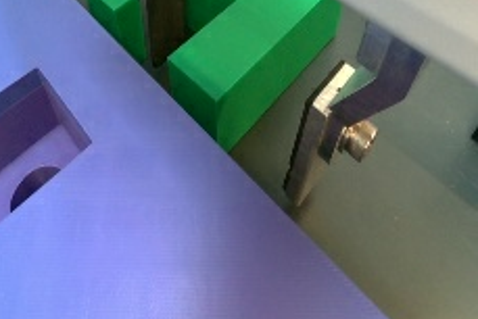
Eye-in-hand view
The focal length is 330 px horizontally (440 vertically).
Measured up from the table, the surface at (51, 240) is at 2.1 inches.
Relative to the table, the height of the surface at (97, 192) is 2.1 inches.
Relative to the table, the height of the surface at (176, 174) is 2.1 inches.
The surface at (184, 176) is 2.1 inches above the table.
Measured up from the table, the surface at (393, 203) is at 0.0 inches.
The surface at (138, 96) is 2.1 inches above the table.
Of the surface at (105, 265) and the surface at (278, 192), the surface at (278, 192) is lower.
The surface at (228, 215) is 2.1 inches above the table.
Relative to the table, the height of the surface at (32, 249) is 2.1 inches.
